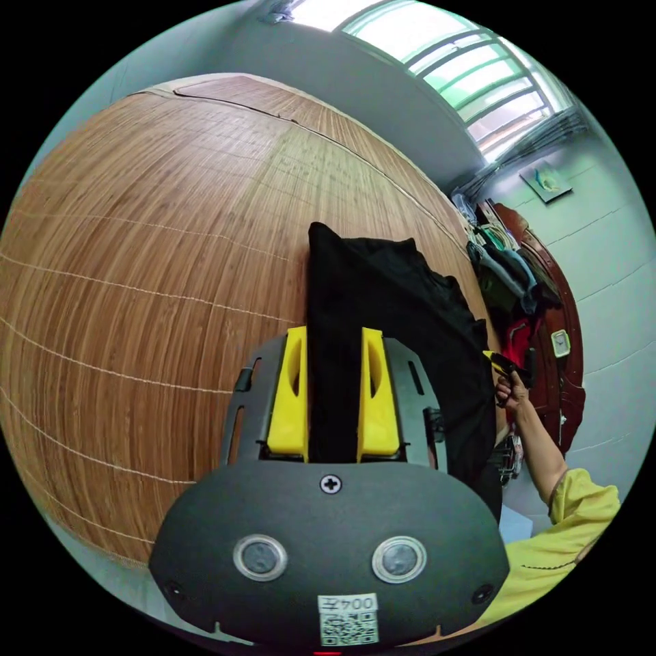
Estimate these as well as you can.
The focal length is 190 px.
Tell me how far into the scene the spot at (203,395) sits, measured from the camera. Round it. Reply in plain English.

I'd say 0.13 metres.

Give the depth of the spot at (211,343) relative to the camera. Round it. Reply in plain English.

Estimated at 0.14 metres.

Is distance camera to the spot at (260,265) smaller than 0.3 metres? Reply YES or NO.

YES

Give me the range from the camera to the spot at (158,316). Round it. Reply in plain English.

I'd estimate 0.12 metres.

